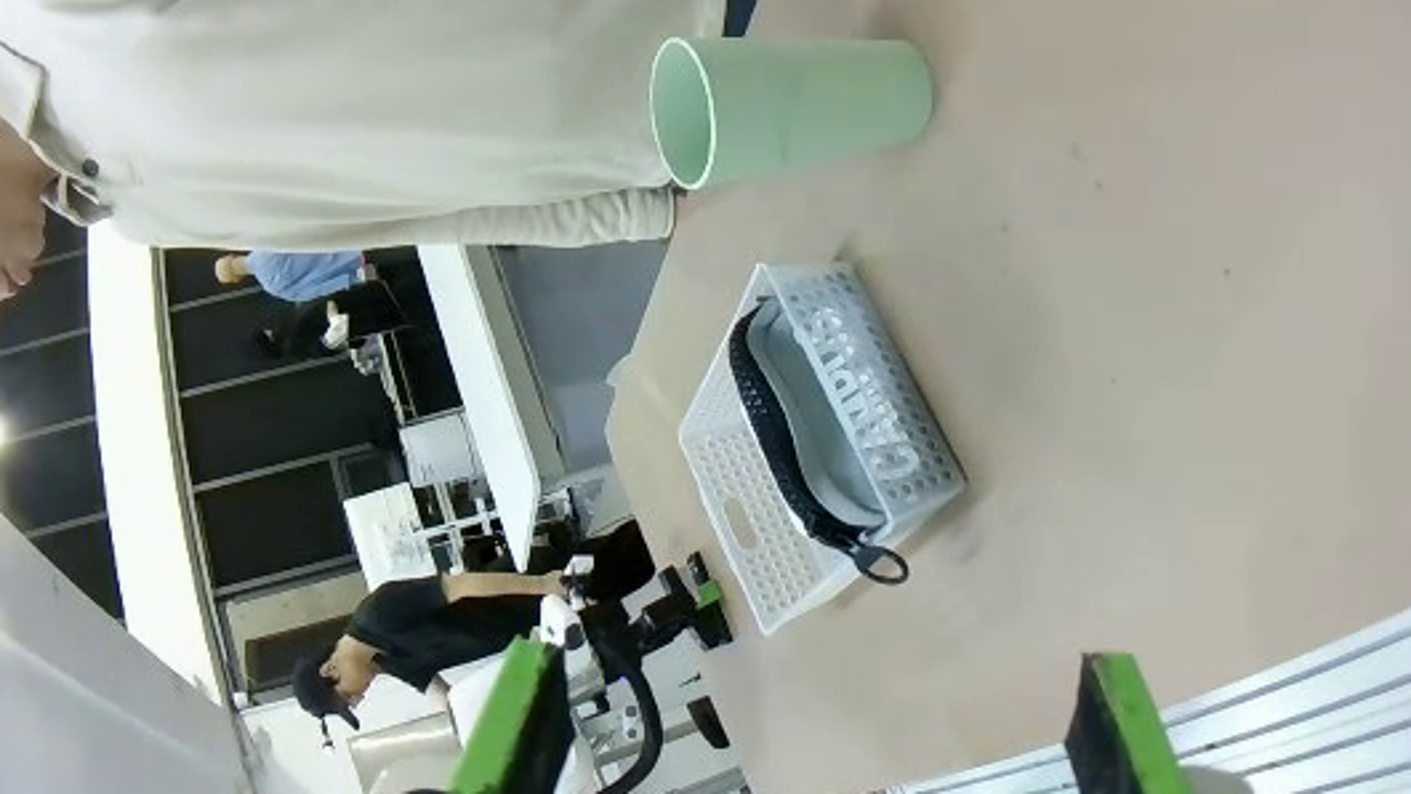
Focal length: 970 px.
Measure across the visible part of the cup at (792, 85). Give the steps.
Actual span ≈ 6.9 cm
Endpoints: (792, 41), (792, 169)
Apparent span = 169 − 41 = 128 px
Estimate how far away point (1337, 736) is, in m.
0.47
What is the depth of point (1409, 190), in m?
0.32
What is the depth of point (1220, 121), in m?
0.39
